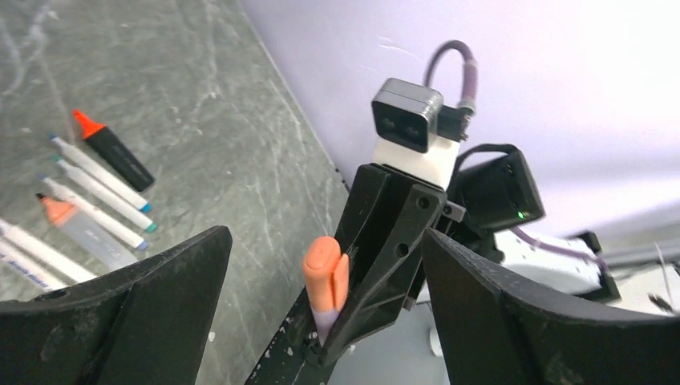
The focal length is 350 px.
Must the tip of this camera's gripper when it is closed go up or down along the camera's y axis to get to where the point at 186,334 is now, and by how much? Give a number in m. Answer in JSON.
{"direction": "down", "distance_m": 0.027}

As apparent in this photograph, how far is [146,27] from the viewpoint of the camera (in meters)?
0.45

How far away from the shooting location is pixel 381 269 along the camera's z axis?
21.2 centimetres

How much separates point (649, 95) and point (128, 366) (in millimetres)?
756

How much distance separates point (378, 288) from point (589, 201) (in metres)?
0.64

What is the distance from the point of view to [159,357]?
0.309 ft

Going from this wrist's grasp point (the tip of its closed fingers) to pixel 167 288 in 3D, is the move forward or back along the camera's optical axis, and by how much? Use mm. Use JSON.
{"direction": "back", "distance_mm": 51}

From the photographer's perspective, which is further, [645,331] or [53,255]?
[53,255]

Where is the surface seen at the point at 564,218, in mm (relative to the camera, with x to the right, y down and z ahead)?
(455, 48, 694)

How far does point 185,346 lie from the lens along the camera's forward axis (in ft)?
0.36

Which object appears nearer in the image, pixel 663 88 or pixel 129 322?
pixel 129 322

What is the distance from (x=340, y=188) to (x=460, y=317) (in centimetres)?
62.9

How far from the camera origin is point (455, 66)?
620mm

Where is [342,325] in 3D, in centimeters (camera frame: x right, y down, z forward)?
(0.2, 7.4, 19.7)

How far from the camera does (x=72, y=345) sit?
6.4 cm

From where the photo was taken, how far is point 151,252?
0.37m

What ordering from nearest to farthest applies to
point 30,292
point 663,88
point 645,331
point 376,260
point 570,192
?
point 645,331, point 376,260, point 30,292, point 663,88, point 570,192

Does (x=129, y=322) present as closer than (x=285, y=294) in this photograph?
Yes

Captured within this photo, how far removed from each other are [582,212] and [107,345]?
0.80 meters

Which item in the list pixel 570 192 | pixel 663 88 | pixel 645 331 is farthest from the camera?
pixel 570 192

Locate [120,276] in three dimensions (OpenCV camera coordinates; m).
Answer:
(-0.058, 0.022, 0.091)

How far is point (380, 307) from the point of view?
0.24 metres

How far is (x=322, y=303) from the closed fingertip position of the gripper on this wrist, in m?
0.05

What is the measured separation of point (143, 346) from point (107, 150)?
0.34 m

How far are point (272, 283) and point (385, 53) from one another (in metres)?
0.46

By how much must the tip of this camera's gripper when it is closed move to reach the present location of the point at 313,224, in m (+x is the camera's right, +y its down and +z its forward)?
(-0.039, 0.036, 0.468)

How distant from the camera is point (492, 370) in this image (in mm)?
82
